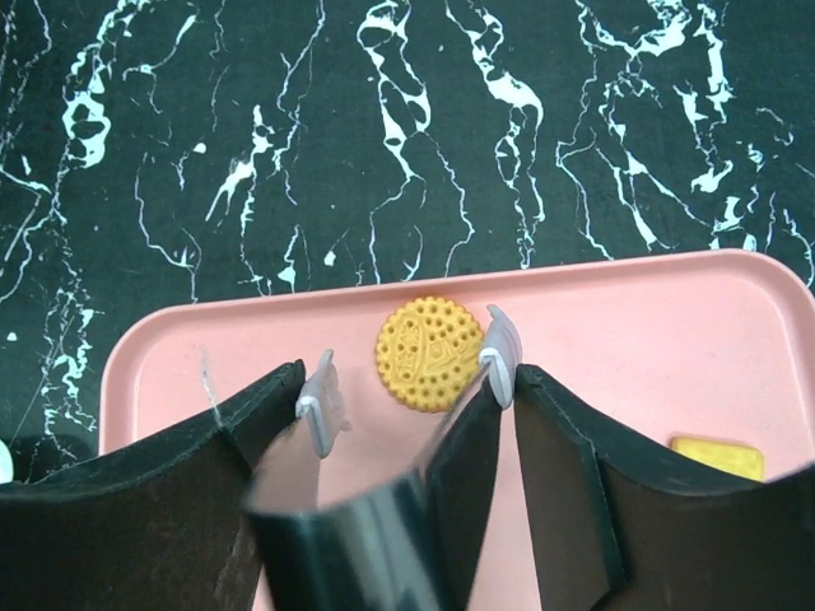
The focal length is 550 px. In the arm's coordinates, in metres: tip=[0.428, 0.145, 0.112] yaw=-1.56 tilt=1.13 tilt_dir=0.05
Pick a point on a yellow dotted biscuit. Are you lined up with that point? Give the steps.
Yellow dotted biscuit: pixel (428, 344)
Where the gripper would land if lowered straight down: (430, 404)
Gap right in the image: about -0.001 m
Gap up in the image: about 0.025 m
Image right, in the arm's axes = (cos(yaw), sin(yaw)) = (cos(-1.56), sin(-1.56)) = (0.011, -1.000)
Image up, in the arm's axes = (-sin(yaw), cos(yaw)) = (1.000, 0.011)
Move = gap right * image right + gap up * image up = -0.001 * (0.011, -1.000) + 0.025 * (1.000, 0.011) = (0.025, 0.001) m
Target = tip + move = (0.428, 0.145) + (0.025, 0.001) = (0.453, 0.146) m
Length of the move = sqrt(0.025^2 + 0.001^2) = 0.025 m
Lined up (within 0.02 m)? 0.025 >= 0.02, so no
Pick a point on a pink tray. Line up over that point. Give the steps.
Pink tray: pixel (679, 336)
Where the gripper would land if lowered straight down: (430, 404)
Gap right in the image: about 0.107 m
Gap up in the image: about 0.028 m
Image right, in the arm's axes = (cos(yaw), sin(yaw)) = (cos(-1.56), sin(-1.56)) = (0.011, -1.000)
Image up, in the arm's axes = (-sin(yaw), cos(yaw)) = (1.000, 0.011)
Move = gap right * image right + gap up * image up = 0.107 * (0.011, -1.000) + 0.028 * (1.000, 0.011) = (0.029, -0.107) m
Target = tip + move = (0.428, 0.145) + (0.029, -0.107) = (0.457, 0.038) m
Length of the move = sqrt(0.029^2 + (-0.107)^2) = 0.111 m
Lined up before the move (within 0.02 m)? 0.111 >= 0.02, so no
